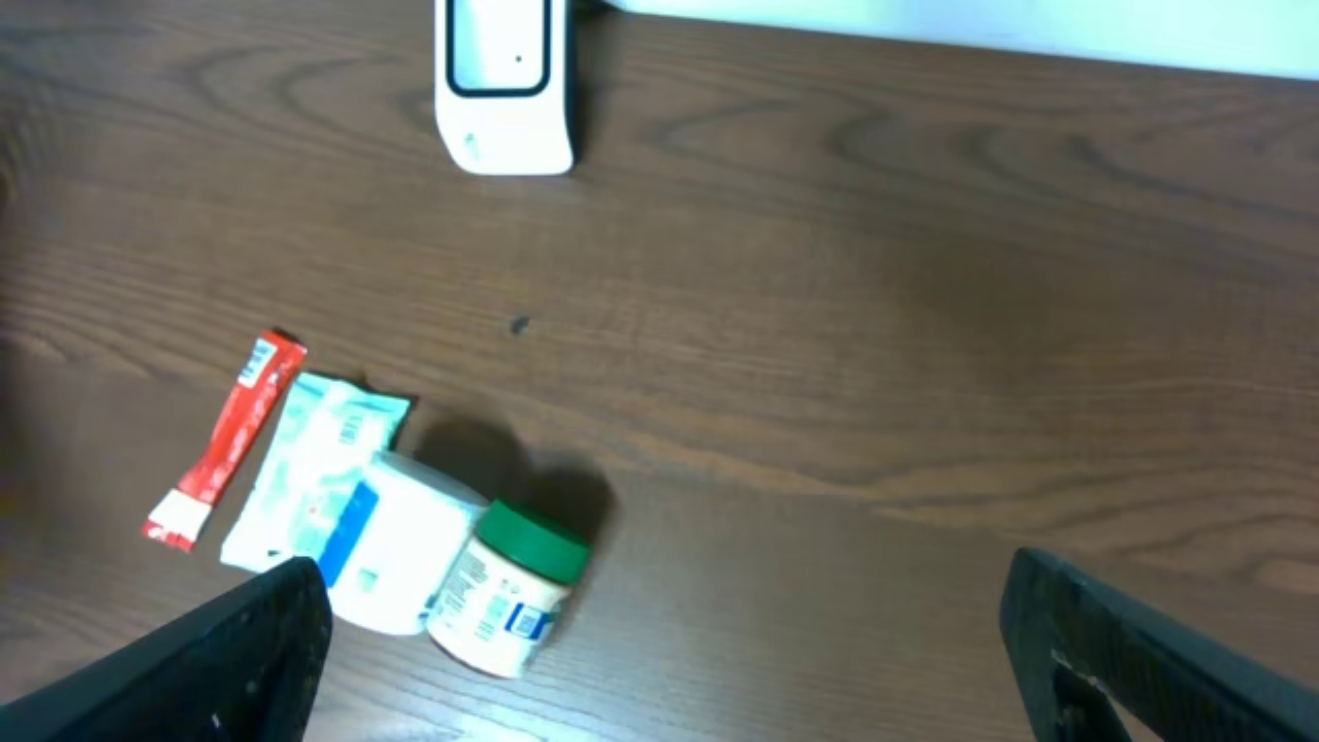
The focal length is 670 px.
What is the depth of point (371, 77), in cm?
53.4
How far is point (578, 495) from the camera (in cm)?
44.0
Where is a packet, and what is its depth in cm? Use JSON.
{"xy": [341, 419], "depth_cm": 44.3}
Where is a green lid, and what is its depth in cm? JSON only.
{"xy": [528, 538], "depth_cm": 37.6}
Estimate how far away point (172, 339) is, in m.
0.494
